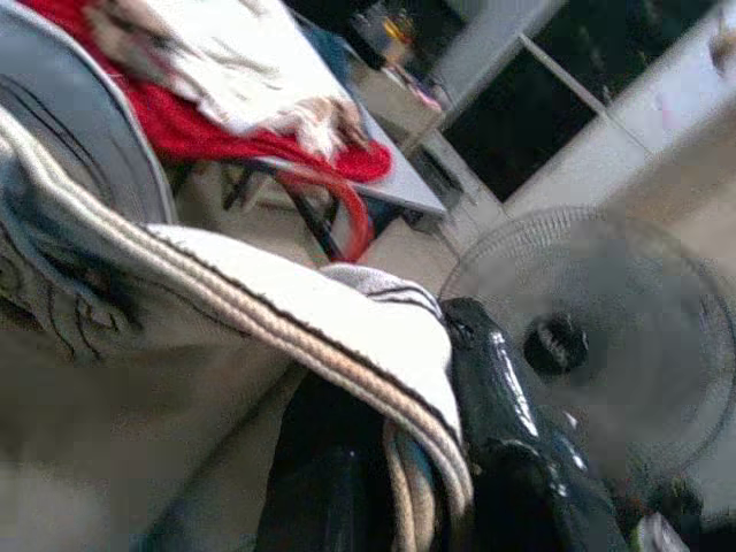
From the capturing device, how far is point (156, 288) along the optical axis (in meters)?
0.071

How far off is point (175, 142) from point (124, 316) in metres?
0.397

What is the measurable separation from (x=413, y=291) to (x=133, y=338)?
0.168 feet

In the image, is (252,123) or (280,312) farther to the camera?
(252,123)

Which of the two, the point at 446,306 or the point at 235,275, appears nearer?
the point at 235,275

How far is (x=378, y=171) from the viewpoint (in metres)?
0.777

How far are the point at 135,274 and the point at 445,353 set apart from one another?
0.045 meters

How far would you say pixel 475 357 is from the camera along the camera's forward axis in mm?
66

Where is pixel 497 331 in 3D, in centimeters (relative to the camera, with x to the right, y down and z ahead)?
(1.9, 0.9, 7.1)

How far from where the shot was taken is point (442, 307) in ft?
0.273

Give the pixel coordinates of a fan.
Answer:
(587, 345)

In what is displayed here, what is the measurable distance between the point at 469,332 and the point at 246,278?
0.110 feet

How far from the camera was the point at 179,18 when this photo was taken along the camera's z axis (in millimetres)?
456

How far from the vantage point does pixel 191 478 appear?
9.4 centimetres

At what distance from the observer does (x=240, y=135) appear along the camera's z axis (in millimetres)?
492

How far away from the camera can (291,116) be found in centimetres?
57.8

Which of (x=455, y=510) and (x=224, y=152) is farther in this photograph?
(x=224, y=152)

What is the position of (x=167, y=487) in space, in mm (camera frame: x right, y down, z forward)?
(-42, 43, 96)
